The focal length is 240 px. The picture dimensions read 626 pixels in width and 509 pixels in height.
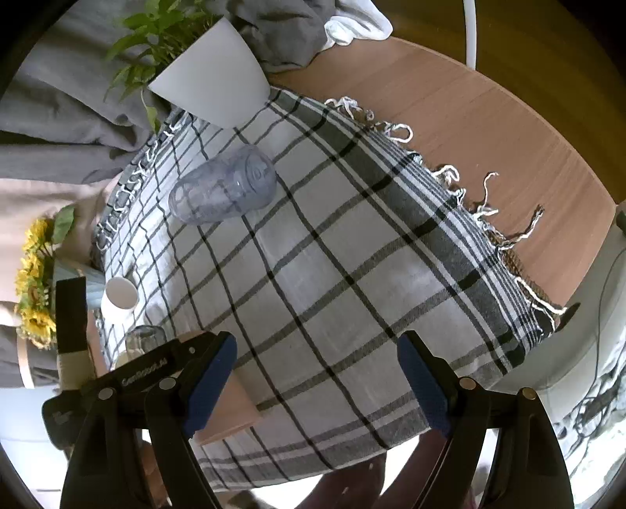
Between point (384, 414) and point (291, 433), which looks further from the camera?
point (291, 433)

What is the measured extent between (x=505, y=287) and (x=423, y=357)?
0.125 metres

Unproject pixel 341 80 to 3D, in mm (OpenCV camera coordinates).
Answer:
(34, -258, 254)

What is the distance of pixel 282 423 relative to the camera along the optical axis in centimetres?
20.3

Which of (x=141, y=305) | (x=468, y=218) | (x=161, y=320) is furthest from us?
(x=141, y=305)

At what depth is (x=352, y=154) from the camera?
220 mm

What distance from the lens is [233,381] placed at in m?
0.208

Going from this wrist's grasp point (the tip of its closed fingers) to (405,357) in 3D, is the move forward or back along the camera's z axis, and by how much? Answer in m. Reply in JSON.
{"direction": "back", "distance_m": 0.028}

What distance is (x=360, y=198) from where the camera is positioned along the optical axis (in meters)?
0.209

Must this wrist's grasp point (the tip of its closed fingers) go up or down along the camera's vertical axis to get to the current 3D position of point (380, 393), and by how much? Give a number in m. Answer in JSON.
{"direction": "down", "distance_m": 0.065}

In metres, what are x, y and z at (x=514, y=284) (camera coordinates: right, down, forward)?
(0.158, 0.012, 0.145)

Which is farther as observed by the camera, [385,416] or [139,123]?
[139,123]

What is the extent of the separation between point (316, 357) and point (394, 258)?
0.108 metres

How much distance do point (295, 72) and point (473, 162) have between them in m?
0.308

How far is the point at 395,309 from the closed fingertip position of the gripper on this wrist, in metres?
0.082

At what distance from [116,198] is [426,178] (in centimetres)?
60.3

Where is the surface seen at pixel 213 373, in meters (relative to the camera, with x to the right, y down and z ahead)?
(-0.042, 0.043, 0.086)

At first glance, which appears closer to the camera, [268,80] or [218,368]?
[218,368]

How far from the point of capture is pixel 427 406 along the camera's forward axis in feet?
0.245

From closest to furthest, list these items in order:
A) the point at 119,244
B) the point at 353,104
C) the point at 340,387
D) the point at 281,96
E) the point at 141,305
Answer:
1. the point at 340,387
2. the point at 353,104
3. the point at 281,96
4. the point at 141,305
5. the point at 119,244

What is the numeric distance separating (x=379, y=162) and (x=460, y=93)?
0.151m

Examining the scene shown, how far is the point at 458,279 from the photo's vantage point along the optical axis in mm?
166

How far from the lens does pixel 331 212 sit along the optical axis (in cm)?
22.0

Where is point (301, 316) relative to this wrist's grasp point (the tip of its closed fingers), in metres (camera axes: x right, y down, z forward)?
(-0.015, 0.006, 0.085)

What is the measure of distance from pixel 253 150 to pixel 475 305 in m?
0.236

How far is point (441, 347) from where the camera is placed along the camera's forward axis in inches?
6.41

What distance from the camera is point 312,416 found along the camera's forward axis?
0.193m
